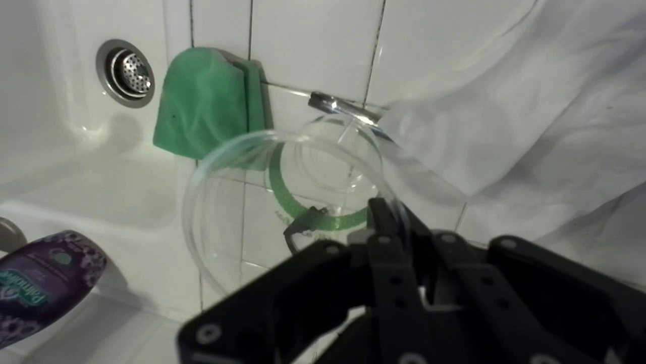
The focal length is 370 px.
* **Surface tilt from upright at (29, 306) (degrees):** 5°
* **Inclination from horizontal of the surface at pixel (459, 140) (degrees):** 36°
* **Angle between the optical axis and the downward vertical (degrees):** 30°
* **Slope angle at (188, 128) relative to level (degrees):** 18°
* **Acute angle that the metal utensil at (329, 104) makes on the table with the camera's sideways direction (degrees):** 19°
